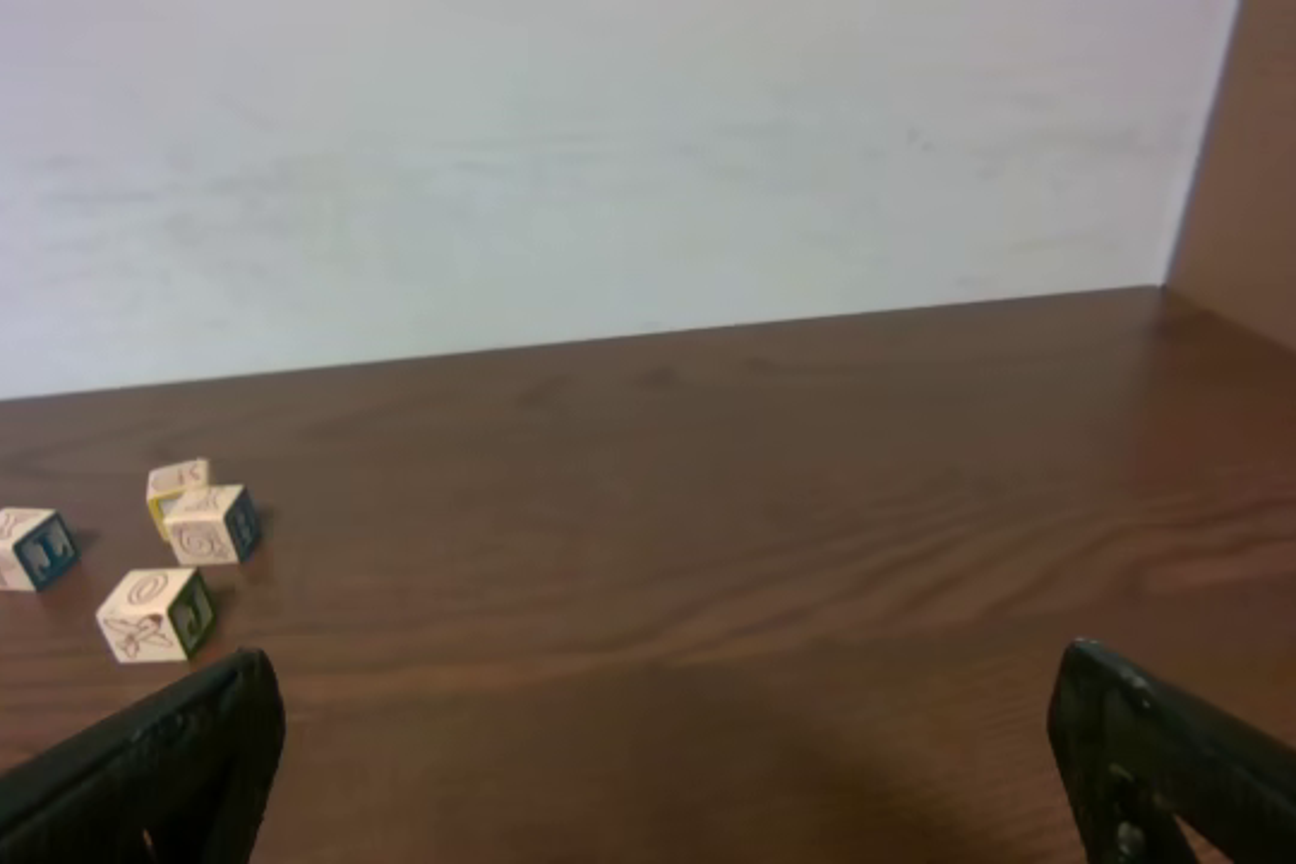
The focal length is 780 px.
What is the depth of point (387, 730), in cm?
30.2
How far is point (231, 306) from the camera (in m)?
0.56
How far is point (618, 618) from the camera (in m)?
0.35
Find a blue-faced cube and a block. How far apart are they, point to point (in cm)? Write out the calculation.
Blue-faced cube: pixel (212, 519), depth ≈ 38.2 cm
Block: pixel (159, 608), depth ≈ 32.6 cm
Gap in the image plane ≈ 3.2 cm
Depth gap = 38.2 - 32.6 = 5.6 cm
Straight-line distance = sqrt(gap in the image plane^2 + depth gap^2) = sqrt(3.2^2 + 5.6^2) = 6.4 cm
